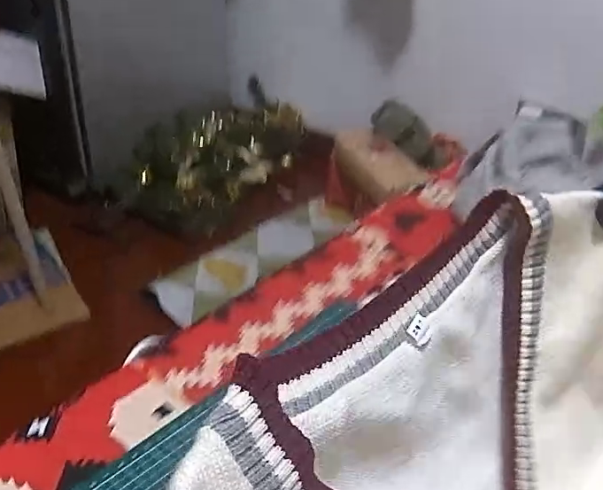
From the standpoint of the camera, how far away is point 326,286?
500 millimetres

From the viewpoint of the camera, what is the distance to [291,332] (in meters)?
0.45

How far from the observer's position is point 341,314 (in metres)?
0.47

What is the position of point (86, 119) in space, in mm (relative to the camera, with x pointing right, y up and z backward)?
(-513, 321, -1541)

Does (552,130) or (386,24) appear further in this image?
(386,24)

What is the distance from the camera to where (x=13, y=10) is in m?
1.43

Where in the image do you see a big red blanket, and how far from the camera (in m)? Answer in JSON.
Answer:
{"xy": [88, 400], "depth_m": 0.388}

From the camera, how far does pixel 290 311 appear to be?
0.47 meters

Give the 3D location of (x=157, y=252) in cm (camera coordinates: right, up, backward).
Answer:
(-32.4, -1.6, -146.5)

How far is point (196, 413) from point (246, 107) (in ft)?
5.53

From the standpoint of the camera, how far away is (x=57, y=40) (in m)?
1.44

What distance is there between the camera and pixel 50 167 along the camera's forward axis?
1643mm

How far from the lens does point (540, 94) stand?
1403mm

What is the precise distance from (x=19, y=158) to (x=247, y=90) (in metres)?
0.70

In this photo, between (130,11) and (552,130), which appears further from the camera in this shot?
(130,11)

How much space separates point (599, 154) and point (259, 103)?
39.88 inches

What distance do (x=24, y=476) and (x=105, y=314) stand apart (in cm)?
97.4

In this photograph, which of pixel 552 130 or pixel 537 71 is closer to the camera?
pixel 552 130

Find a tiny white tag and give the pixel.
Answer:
(418,327)
